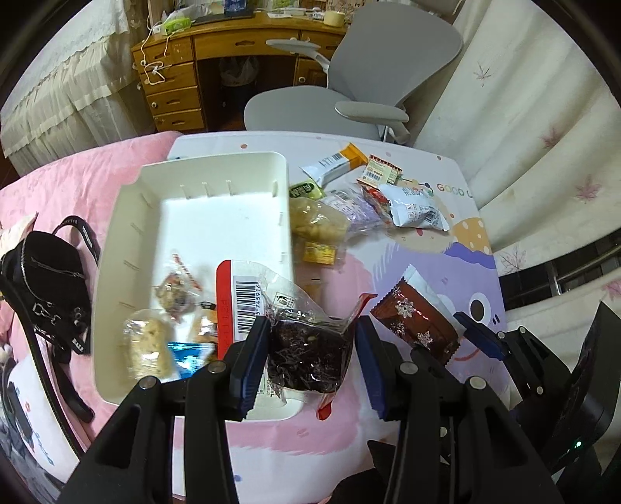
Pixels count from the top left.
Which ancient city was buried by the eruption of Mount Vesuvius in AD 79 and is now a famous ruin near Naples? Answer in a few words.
Pompeii
depth of the white plastic bin at <217, 182>
Give it in cm. Reply in plain English.
Maybe 32.5 centimeters.
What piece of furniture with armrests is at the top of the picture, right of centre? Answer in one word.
Chair
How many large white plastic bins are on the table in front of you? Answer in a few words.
One bin
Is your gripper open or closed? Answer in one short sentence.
Your gripper is partly closed, with its fingers around a dark package.
